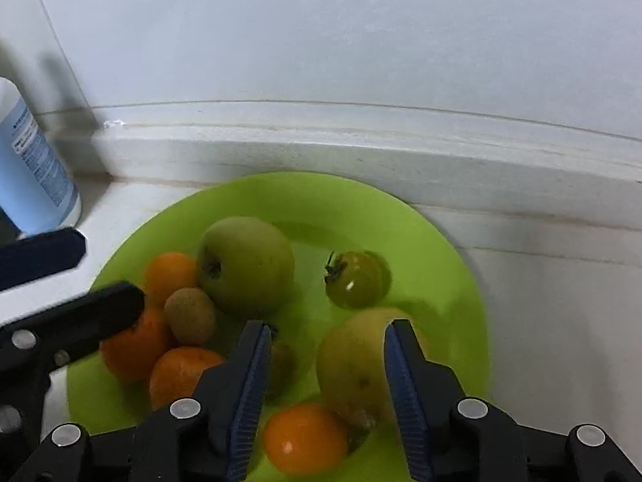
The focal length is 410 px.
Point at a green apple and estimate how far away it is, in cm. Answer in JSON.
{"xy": [245, 263], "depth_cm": 18.4}
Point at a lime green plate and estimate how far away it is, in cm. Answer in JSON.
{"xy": [321, 203], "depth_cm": 24.3}
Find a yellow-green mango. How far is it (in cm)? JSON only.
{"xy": [354, 372], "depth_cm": 14.2}
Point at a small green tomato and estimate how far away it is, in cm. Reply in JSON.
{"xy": [354, 280], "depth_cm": 19.4}
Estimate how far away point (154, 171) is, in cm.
29.2
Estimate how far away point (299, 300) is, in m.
0.216
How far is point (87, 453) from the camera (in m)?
0.060
